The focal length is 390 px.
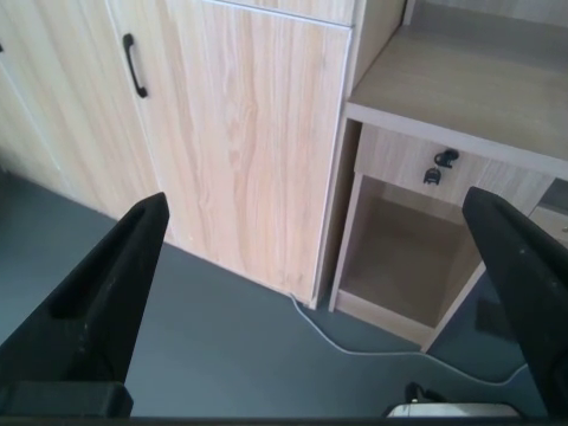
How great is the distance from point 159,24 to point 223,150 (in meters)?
0.233

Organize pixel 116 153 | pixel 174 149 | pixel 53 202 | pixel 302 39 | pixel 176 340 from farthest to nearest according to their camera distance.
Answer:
pixel 53 202 > pixel 176 340 > pixel 116 153 > pixel 174 149 > pixel 302 39

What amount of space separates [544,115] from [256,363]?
0.764m

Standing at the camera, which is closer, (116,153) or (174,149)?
(174,149)

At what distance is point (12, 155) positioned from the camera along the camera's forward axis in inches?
43.76

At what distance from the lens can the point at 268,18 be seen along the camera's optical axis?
0.532 meters

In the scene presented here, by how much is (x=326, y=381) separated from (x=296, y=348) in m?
0.103

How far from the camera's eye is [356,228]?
0.848 metres

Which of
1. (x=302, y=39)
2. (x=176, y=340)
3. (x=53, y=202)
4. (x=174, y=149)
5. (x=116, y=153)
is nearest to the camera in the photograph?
(x=302, y=39)

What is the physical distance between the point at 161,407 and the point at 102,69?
723 mm

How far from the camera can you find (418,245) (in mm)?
1035

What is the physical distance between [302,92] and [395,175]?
0.651 feet

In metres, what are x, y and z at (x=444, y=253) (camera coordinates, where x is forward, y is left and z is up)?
(1.020, -0.416, -0.108)

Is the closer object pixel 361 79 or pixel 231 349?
pixel 361 79

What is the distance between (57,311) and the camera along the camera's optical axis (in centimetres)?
8.1

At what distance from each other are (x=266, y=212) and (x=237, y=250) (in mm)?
187

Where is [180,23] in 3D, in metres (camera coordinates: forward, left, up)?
(0.590, 0.157, 0.287)

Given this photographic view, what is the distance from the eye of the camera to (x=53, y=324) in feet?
0.253

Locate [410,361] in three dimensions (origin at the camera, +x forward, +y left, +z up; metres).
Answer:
(0.943, -0.305, -0.362)

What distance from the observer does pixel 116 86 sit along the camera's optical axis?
73.8cm

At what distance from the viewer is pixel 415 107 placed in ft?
1.858

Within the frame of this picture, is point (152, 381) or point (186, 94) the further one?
point (152, 381)

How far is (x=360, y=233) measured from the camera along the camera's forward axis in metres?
0.923
